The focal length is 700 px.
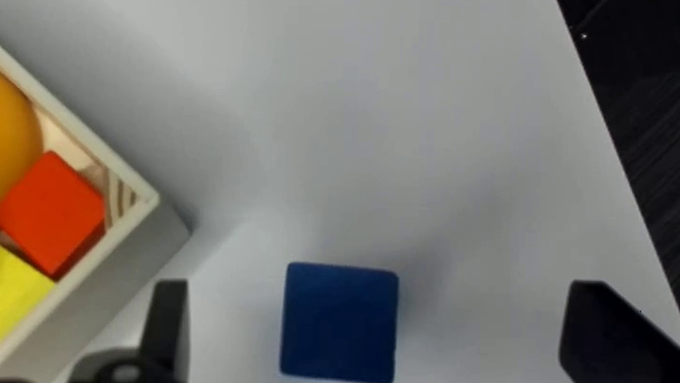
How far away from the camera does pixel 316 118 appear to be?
0.257 meters

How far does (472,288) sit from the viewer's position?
0.814ft

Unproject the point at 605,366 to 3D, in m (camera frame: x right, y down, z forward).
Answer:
(0.053, 0.036, 0.148)

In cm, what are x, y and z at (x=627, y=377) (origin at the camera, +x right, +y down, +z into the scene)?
(5.4, 3.6, 14.0)

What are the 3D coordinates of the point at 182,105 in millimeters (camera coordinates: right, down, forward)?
(-58, -32, 253)

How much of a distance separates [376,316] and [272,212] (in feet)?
0.260

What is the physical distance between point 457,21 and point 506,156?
5.4 cm

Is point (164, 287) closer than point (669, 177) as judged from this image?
Yes

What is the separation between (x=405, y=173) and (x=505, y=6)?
7.5 cm

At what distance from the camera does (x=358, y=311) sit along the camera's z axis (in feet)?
0.589

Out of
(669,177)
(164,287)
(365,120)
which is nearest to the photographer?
(164,287)

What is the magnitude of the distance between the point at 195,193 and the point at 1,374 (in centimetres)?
9.4

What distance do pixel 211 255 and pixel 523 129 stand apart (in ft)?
0.398

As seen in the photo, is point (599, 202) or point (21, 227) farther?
point (599, 202)

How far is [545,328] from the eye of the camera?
247 mm

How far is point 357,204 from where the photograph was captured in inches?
9.88

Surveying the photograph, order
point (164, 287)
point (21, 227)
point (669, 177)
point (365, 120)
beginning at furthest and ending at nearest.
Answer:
point (669, 177) → point (365, 120) → point (21, 227) → point (164, 287)

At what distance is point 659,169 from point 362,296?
1.087m

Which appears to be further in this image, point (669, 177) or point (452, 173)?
point (669, 177)

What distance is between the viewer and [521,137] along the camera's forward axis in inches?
10.35

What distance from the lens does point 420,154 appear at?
25.7 centimetres

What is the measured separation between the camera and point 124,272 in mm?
204

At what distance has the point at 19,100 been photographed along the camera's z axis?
0.236 metres
